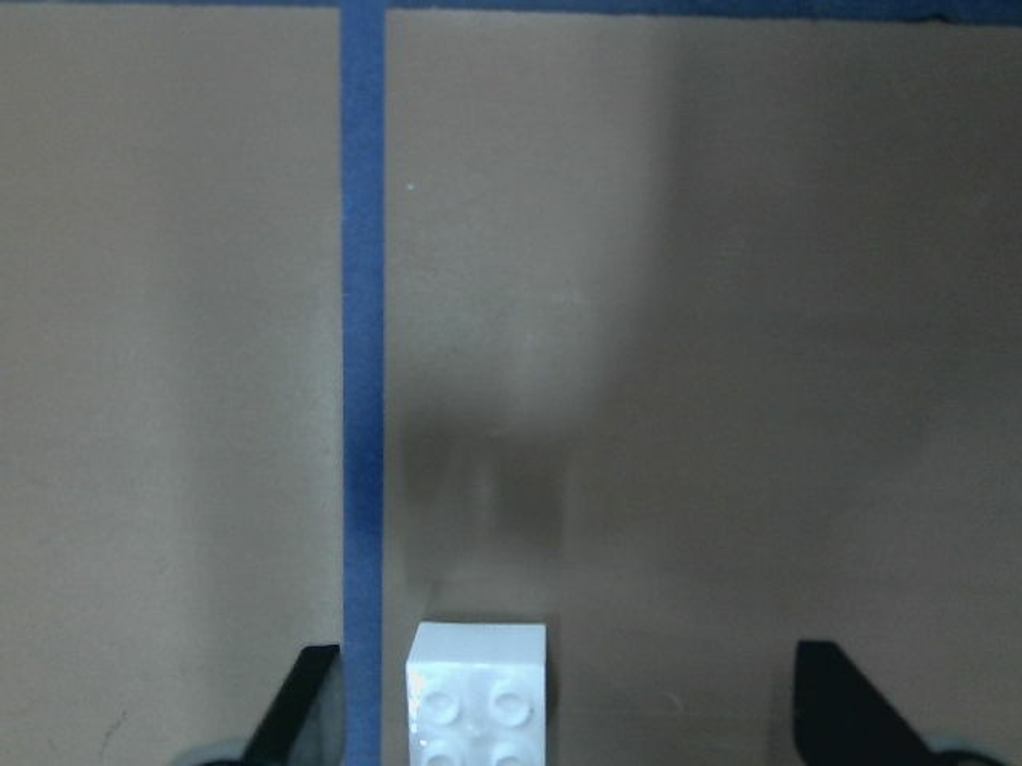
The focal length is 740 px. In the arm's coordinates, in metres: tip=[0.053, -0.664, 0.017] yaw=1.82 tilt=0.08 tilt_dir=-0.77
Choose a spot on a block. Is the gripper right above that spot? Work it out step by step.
Block: at (475, 696)
Spot straight below the gripper: (572, 598)
Error right in the picture ≈ -0.023 m
Error up in the picture ≈ -0.016 m
Picture right, in the arm's axes = (cos(yaw), sin(yaw)) = (cos(1.82), sin(1.82)) = (-0.247, 0.969)
Picture up, in the arm's axes = (-sin(yaw), cos(yaw)) = (-0.969, -0.247)
Move = error right × picture right + error up × picture up = -0.023 × (-0.247, 0.969) + (-0.016) × (-0.969, -0.247) = (0.021, -0.018) m
New position = tip + move = (0.053, -0.664) + (0.021, -0.018) = (0.074, -0.682) m
Length of the move = √(0.021² + (-0.018)²) = 0.028 m
Lined up (within 0.02 m)? 0.028 ≥ 0.02, so no
